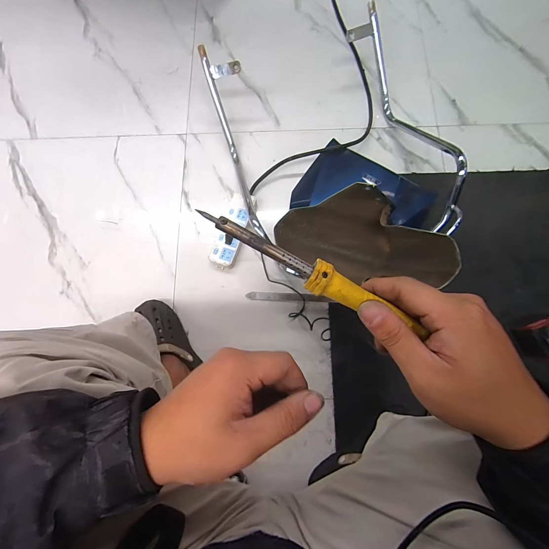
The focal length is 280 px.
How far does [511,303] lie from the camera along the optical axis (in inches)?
28.54

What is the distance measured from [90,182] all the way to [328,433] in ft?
3.23

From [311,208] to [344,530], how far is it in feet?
1.87

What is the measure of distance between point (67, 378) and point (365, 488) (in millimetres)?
374

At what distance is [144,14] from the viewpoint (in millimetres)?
1014

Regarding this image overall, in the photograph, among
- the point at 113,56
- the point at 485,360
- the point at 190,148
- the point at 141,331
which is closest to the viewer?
the point at 485,360

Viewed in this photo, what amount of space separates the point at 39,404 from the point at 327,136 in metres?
0.92

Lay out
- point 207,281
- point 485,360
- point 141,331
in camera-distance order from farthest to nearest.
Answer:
point 207,281 > point 141,331 > point 485,360

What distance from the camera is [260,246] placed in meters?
0.22

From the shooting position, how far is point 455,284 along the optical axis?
0.95 m

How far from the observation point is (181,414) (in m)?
0.19

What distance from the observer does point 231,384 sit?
0.653 ft

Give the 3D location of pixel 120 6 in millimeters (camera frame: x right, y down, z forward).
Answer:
(-563, -979, 1027)

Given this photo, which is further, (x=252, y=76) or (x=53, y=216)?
(x=252, y=76)

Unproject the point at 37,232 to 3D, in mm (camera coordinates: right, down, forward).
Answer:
(-698, -123, 830)

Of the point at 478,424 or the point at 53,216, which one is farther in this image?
the point at 53,216

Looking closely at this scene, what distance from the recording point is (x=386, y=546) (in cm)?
30.5

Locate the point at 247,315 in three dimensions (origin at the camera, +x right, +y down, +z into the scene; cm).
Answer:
(-7.6, 11.4, 77.6)

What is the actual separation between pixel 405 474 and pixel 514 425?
212mm

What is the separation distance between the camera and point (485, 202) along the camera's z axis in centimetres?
79.8

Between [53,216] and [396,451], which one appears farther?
[53,216]

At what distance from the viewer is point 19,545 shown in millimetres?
166

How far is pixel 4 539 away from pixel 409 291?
29.4cm
